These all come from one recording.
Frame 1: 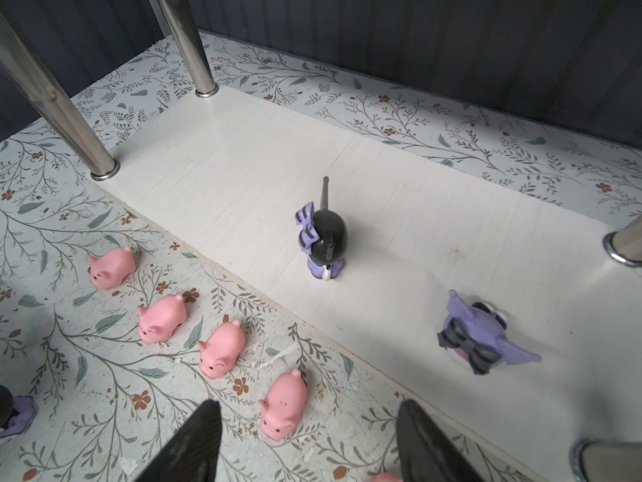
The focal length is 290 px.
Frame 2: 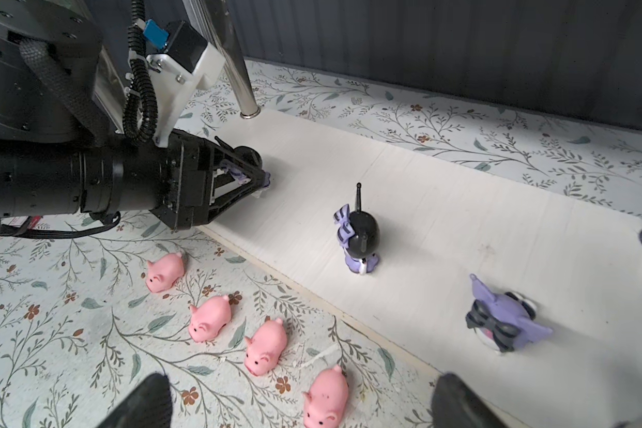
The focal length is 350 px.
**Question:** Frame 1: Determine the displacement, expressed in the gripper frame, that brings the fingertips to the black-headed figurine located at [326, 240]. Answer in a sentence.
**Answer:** Expressed in the hand's own frame, the displacement to the black-headed figurine located at [326, 240] is 1.2cm right, 0.9cm up and 10.7cm forward.

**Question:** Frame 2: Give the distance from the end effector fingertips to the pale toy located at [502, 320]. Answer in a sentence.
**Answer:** The gap between the jaw tips and the pale toy located at [502, 320] is about 18.1cm.

